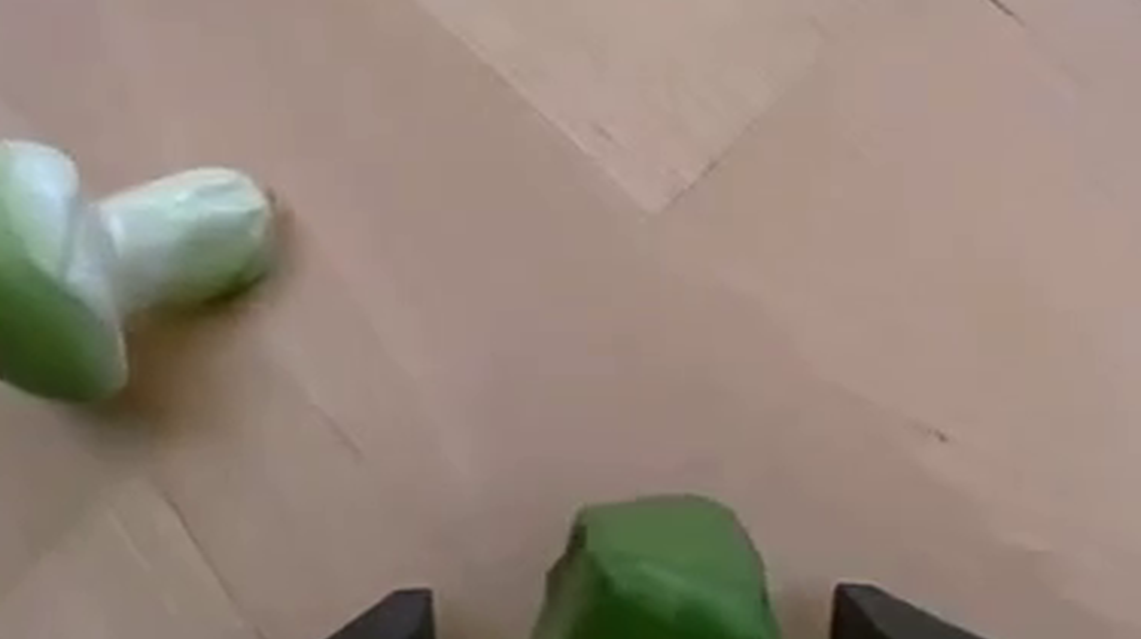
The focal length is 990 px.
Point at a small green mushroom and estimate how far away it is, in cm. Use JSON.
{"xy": [56, 263], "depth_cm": 10.5}
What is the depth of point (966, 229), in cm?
12.6
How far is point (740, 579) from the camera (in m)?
0.092
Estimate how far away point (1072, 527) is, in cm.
12.0
